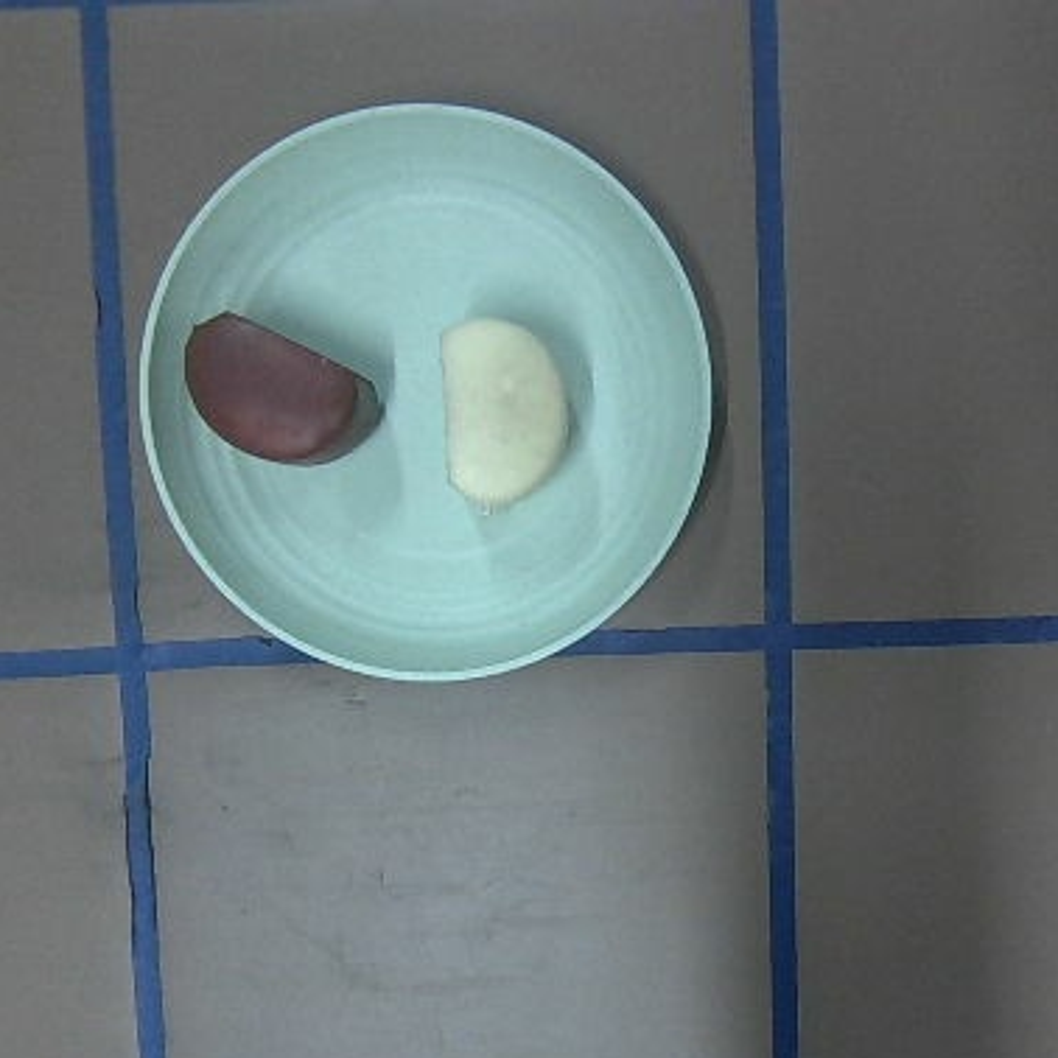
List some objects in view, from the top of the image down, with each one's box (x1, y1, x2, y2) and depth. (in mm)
light green plate: [140, 104, 711, 680], 469 mm
dark red bean: [185, 313, 381, 465], 436 mm
white dumpling: [442, 319, 568, 509], 438 mm

